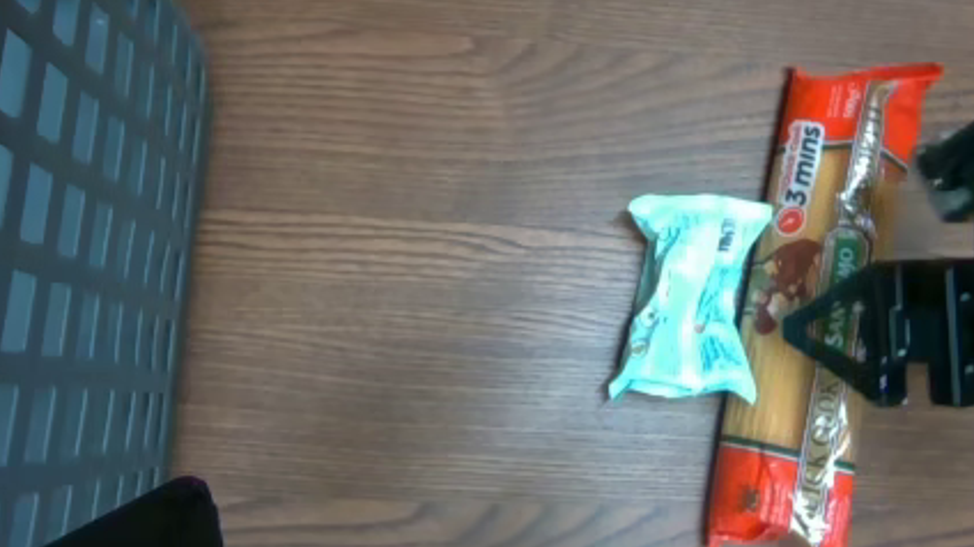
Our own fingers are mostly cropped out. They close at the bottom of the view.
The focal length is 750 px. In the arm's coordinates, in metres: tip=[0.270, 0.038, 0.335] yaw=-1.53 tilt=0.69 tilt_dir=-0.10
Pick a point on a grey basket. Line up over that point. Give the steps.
Grey basket: at (35, 120)
Where the gripper would land: (529, 446)
Gap right in the image ~ -0.180 m
Gap up in the image ~ 0.112 m
Image right, in the arm's axes = (cos(yaw), sin(yaw)) = (cos(-1.53), sin(-1.53)) = (0.041, -0.999)
Image up, in the arm's axes = (-sin(yaw), cos(yaw)) = (0.999, 0.041)
Move = gap right * image right + gap up * image up = -0.180 * (0.041, -0.999) + 0.112 * (0.999, 0.041) = (0.105, 0.184) m
Target = tip + move = (0.270, 0.038) + (0.105, 0.184) = (0.375, 0.222) m
Length of the move = sqrt(0.105**2 + 0.184**2) = 0.212 m
Already lined up (within 0.02 m)? 0.212 >= 0.02, so no
